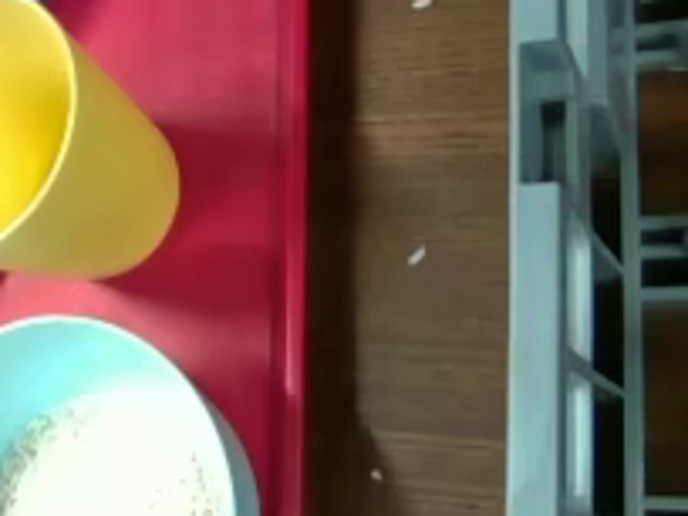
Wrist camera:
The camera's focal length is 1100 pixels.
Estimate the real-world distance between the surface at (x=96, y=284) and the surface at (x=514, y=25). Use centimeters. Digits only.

18.7

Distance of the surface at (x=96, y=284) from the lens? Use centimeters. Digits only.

36.1

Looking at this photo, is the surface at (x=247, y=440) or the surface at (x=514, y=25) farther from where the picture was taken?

surface at (x=247, y=440)

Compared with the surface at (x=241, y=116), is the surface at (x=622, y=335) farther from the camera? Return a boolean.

False

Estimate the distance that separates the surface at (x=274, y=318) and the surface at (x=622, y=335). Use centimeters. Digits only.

10.2

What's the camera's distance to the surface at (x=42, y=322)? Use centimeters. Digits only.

30.8

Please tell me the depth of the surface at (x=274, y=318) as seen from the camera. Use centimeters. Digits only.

33.7

